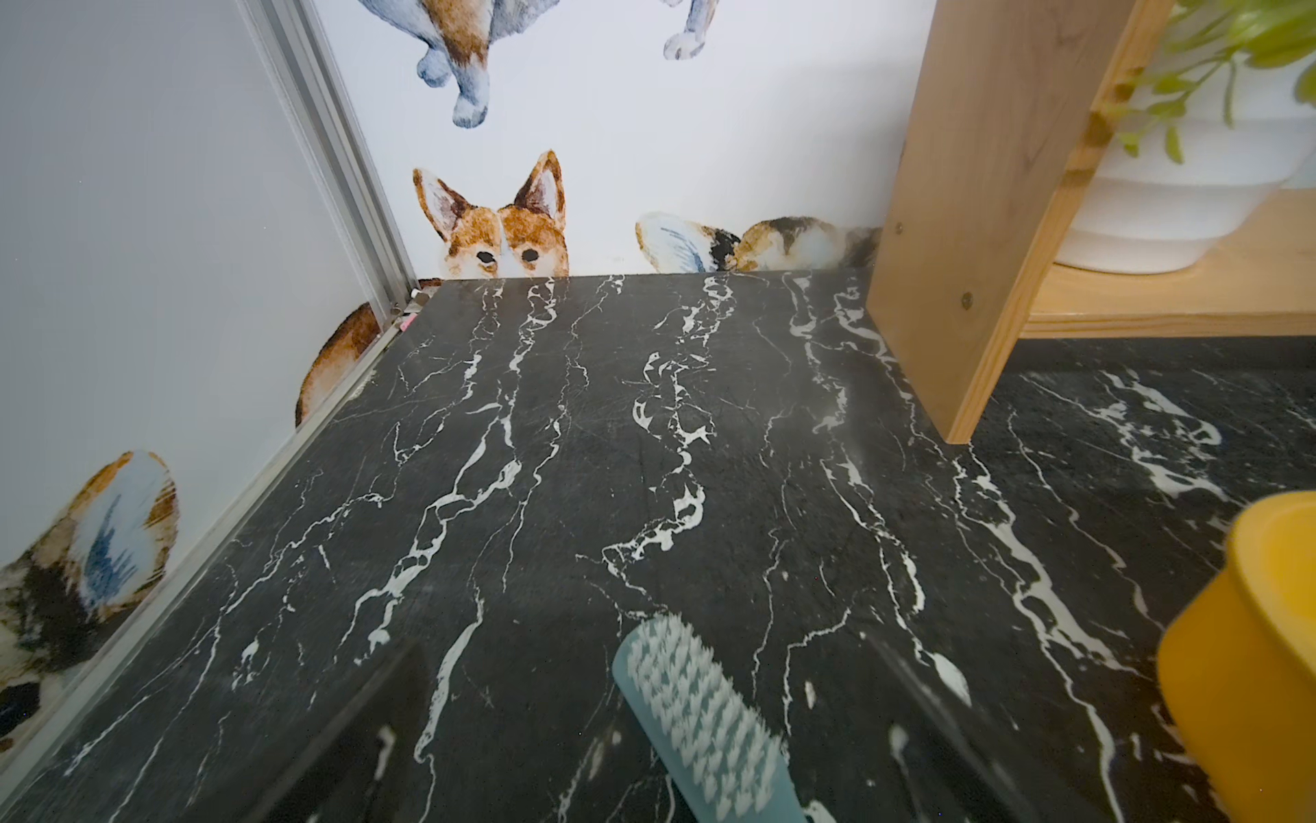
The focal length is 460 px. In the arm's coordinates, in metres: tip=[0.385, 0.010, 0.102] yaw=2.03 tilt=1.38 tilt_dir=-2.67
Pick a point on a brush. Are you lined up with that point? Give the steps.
Brush: pixel (724, 758)
Going straight down, the gripper lands at: (657, 801)
Gap right in the image ~ 0.023 m
Gap up in the image ~ 0.009 m
Image right, in the arm's axes = (cos(yaw), sin(yaw)) = (cos(2.03), sin(2.03)) = (-0.443, 0.896)
Image up, in the arm's axes = (-sin(yaw), cos(yaw)) = (-0.896, -0.443)
Move = gap right * image right + gap up * image up = 0.023 * (-0.443, 0.896) + 0.009 * (-0.896, -0.443) = (-0.018, 0.017) m
Goal = tip + move = (0.385, 0.010) + (-0.018, 0.017) = (0.367, 0.027) m
Distance to move = sqrt((-0.018)**2 + 0.017**2) = 0.025 m
Lined up (within 0.02 m)? 0.025 >= 0.02, so no
